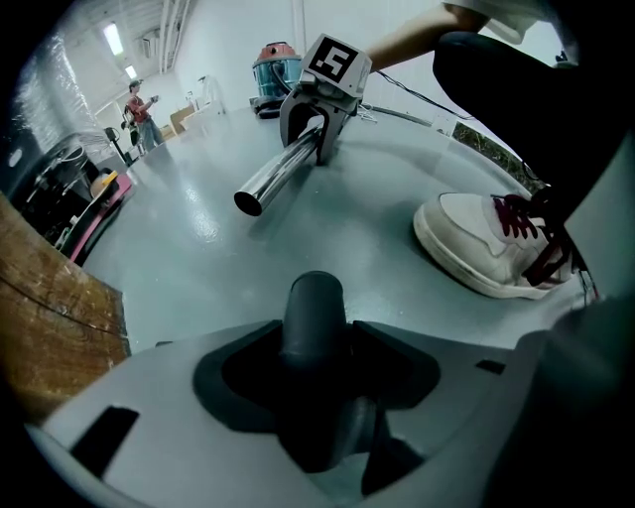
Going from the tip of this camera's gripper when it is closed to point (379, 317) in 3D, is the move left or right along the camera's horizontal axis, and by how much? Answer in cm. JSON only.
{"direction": "right", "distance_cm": 4.4}

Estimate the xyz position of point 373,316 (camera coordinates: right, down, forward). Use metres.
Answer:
(0.046, 0.056, 0.117)

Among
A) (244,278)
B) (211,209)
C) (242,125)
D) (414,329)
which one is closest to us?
(414,329)

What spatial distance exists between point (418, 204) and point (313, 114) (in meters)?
0.26

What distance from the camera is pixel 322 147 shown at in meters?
0.23

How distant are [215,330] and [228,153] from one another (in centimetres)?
42.7

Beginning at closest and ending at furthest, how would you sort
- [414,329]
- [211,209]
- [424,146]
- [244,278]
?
1. [414,329]
2. [244,278]
3. [211,209]
4. [424,146]

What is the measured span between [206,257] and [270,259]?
79 millimetres

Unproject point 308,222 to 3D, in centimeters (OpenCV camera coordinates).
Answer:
(-1.3, -3.3, 17.4)

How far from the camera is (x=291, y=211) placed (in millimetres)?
185

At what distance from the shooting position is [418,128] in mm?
514

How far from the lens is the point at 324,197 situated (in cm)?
20.0

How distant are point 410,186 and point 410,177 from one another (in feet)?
0.12

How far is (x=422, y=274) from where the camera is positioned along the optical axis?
136 mm

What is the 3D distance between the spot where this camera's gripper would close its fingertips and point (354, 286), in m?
0.04

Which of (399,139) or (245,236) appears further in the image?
(399,139)

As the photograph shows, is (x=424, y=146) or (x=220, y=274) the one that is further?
(x=424, y=146)

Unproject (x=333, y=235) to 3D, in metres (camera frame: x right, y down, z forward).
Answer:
(0.017, -0.016, 0.164)

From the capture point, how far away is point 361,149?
304mm

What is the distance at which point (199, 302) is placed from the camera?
120 mm

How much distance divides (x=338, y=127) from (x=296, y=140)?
74mm

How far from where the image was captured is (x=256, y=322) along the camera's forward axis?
0.11 meters

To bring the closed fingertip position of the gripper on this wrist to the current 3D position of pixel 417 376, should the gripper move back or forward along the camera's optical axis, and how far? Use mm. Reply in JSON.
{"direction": "back", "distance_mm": 71}

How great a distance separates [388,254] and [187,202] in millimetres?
329

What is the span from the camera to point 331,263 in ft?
0.47

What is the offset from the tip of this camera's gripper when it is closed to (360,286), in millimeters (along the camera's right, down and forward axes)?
(30, -21, 22)

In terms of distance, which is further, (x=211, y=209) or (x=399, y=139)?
(x=399, y=139)
